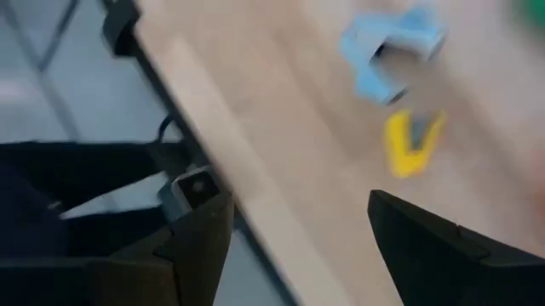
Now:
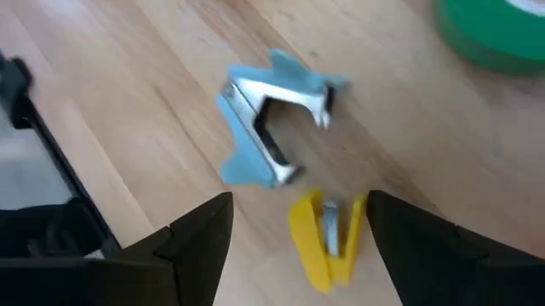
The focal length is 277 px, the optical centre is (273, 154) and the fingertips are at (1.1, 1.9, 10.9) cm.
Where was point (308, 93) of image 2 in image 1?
[430, 36]
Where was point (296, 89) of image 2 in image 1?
[419, 31]
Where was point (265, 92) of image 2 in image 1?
[388, 33]
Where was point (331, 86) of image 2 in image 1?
[445, 35]
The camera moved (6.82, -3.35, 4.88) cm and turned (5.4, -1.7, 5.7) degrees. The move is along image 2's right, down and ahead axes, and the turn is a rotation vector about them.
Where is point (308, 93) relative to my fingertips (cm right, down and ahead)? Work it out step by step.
Same point in image 1: (430, 36)
Lens distortion: small
Without the rotation = (430, 36) rotated by (-5.4, 1.7, -5.7) degrees = (424, 49)
Shift in x = 424 − 308 = 116 px
Pixels from centre = 424 − 273 = 151 px
Depth = (focal length × move right − pixels from centre × move ahead) ÷ shift = (277 × 6.82 − 151 × 4.88) ÷ 116 = (1889.14 − 736.88) ÷ 116 = 1152.26 ÷ 116 = 9.9 cm
Right of the camera = (x − centre x) × depth ÷ focal length = (308 − 273) × 9.9 ÷ 277 = 1.3 cm
Down from the camera = (y − centre y) × depth ÷ focal length = (93 − 154) × 9.9 ÷ 277 = -2.2 cm
Offset = (right, down, depth) − fingertips = (1.3, -2.2, 9.9) − (1.1, 1.9, 10.9) = (0.2, -4.1, -1.0) cm
Between the fingers? no
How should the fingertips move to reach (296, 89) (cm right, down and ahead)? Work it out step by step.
Same point in image 1: (419, 31)
Lens distortion: small
Without the rotation = (419, 31) rotated by (-5.4, 1.7, -5.7) degrees = (412, 46)
Shift in x = 412 − 296 = 116 px
Pixels from centre = 412 − 273 = 139 px
Depth = (focal length × move right − pixels from centre × move ahead) ÷ shift = (277 × 6.82 − 139 × 4.88) ÷ 116 = (1889.14 − 678.32) ÷ 116 = 1210.82 ÷ 116 = 10.4 cm
Right of the camera = (x − centre x) × depth ÷ focal length = (296 − 273) × 10.4 ÷ 277 = 0.9 cm
Down from the camera = (y − centre y) × depth ÷ focal length = (89 − 154) × 10.4 ÷ 277 = -2.4 cm
Offset = (right, down, depth) − fingertips = (0.9, -2.4, 10.4) − (1.1, 1.9, 10.9) = (-0.2, -4.3, -0.5) cm
Between the fingers? no
